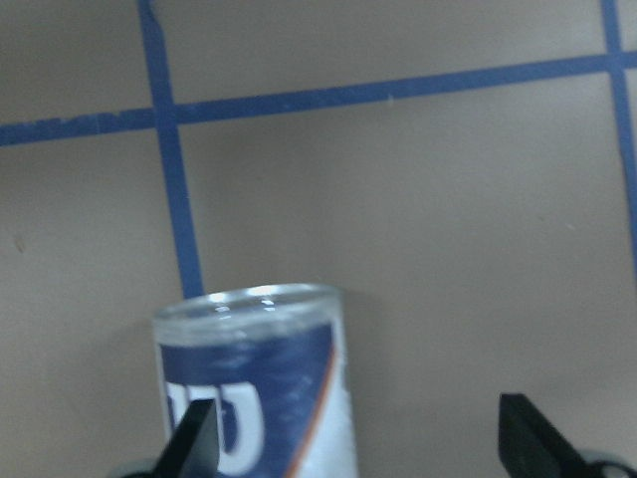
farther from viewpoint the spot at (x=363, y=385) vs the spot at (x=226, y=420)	spot at (x=363, y=385)
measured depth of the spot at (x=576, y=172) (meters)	0.247
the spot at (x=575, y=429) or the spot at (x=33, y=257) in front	spot at (x=33, y=257)
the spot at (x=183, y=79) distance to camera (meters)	0.217
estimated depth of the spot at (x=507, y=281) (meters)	0.242
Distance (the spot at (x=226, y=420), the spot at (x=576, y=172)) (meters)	0.215
